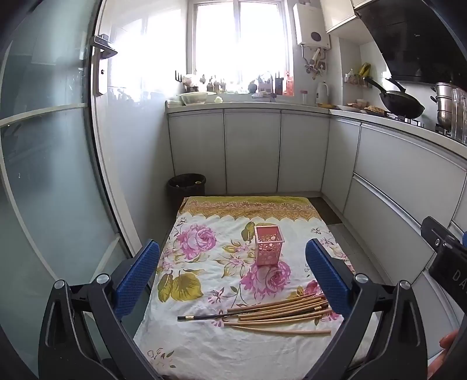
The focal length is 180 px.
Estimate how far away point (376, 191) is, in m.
0.73
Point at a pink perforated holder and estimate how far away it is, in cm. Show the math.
Position in the image: (266, 234)
Edge pixels: (269, 225), (269, 265)
Span in pixels = 265 − 225 = 40 px
Physical span ≈ 12.1 cm
Distance = focal length × physical span ÷ span in pixels = 180 × 12.1 ÷ 40 = 54.5 cm
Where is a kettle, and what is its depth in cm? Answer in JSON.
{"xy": [323, 91], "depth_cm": 141.8}
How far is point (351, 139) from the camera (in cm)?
93.3
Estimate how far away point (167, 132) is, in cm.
117.4
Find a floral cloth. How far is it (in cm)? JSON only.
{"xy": [208, 271], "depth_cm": 49.3}
